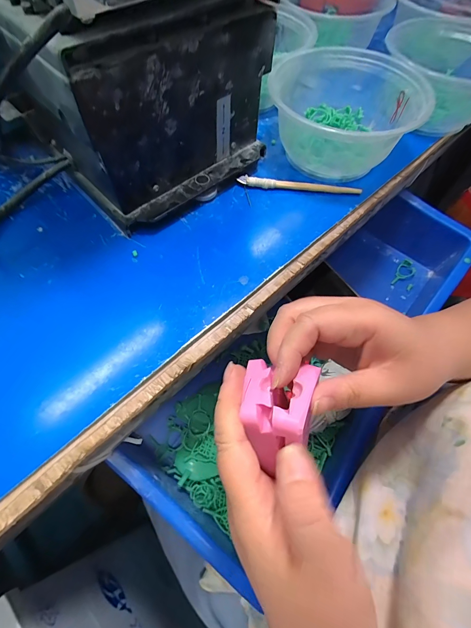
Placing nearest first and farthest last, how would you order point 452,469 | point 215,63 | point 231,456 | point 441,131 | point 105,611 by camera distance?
point 231,456, point 452,469, point 215,63, point 441,131, point 105,611

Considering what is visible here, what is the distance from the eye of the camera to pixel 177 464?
299 mm

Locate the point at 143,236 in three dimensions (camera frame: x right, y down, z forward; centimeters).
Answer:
(-7.6, -6.4, 25.4)

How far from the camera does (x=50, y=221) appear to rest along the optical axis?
26.3cm

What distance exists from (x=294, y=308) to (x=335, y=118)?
8.78 inches

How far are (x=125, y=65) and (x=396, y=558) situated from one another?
0.35 meters

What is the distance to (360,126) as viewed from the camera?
310 millimetres

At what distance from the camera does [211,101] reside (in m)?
0.23

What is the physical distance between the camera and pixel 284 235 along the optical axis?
25.9 cm

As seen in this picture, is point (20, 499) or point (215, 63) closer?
point (20, 499)

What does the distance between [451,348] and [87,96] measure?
26.4 centimetres

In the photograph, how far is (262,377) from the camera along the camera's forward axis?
182mm

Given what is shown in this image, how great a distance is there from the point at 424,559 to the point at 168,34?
326mm

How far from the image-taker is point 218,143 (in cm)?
26.4

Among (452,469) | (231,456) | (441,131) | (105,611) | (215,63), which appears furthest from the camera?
(105,611)

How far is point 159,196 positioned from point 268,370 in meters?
0.17

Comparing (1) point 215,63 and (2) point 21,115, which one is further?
(2) point 21,115

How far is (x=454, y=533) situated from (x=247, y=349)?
23.5cm

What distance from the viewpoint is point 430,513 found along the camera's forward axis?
7.07 inches

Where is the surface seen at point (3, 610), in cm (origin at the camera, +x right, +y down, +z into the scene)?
(-19.5, 24.9, 25.7)

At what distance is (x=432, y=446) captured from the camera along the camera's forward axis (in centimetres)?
20.8

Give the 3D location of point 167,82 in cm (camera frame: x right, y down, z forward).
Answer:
(-4.2, -14.4, 19.1)

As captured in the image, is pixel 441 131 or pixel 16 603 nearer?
pixel 16 603
